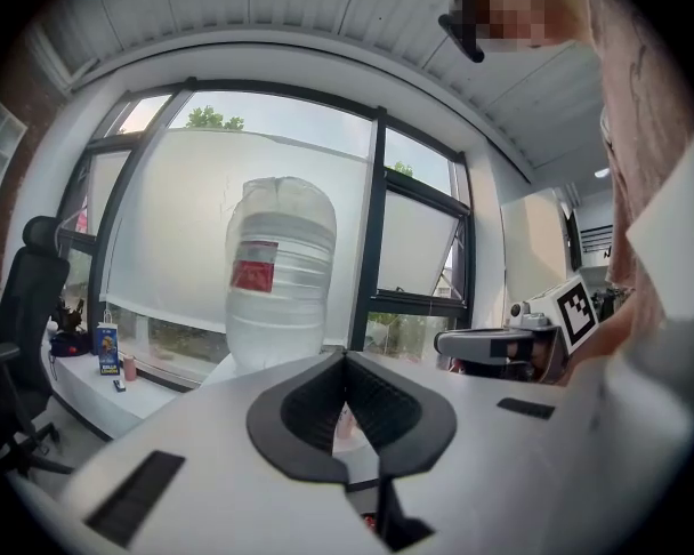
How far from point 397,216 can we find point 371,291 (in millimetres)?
588

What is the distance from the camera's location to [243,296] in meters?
0.308

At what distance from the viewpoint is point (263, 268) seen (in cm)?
30.9

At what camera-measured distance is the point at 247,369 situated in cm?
30.9

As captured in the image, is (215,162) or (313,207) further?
(215,162)

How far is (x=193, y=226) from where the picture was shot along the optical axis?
2.417ft

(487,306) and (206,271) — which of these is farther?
(487,306)

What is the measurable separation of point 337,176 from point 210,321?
44.03 inches

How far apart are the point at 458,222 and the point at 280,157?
1471 mm

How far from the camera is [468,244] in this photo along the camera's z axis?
1.228 metres

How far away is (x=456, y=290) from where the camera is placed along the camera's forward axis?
128.1 cm

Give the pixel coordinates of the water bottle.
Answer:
[280,266]

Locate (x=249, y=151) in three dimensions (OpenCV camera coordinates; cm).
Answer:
(-60.4, -77.9, 82.9)

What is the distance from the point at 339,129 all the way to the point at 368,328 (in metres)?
1.434

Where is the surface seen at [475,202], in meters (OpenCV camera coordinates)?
(1.113, -0.634, 1.220)

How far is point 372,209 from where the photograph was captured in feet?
3.122

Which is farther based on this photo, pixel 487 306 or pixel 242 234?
pixel 487 306

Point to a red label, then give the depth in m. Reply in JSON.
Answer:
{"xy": [253, 274], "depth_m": 0.308}

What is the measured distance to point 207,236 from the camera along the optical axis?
762mm
